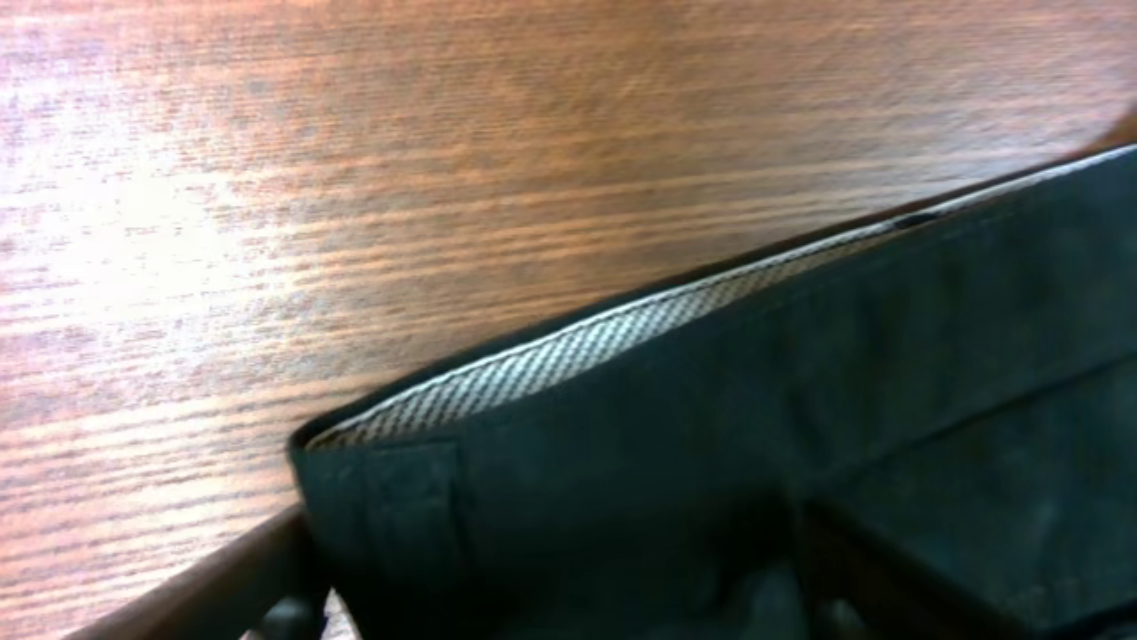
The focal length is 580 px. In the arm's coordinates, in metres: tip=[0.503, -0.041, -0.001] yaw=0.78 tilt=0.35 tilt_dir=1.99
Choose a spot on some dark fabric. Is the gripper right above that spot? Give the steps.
Dark fabric: at (578, 516)
Spot straight below the gripper: (561, 513)
Gap right in the image ≈ 0.003 m
Gap up in the image ≈ 0.000 m
Image right, in the arm's axes = (cos(yaw), sin(yaw)) = (cos(0.78), sin(0.78)) = (0.711, 0.703)
Image up, in the arm's axes = (-sin(yaw), cos(yaw)) = (-0.703, 0.711)
Move = gap right × image right + gap up × image up = 0.003 × (0.711, 0.703) + 0.000 × (-0.703, 0.711) = (0.002, 0.002) m
Target = tip + move = (0.503, -0.041) + (0.002, 0.002) = (0.505, -0.039) m
Length of the move = √(0.002² + 0.002²) = 0.003 m
Lined up (within 0.02 m)? 0.003 < 0.02, so yes
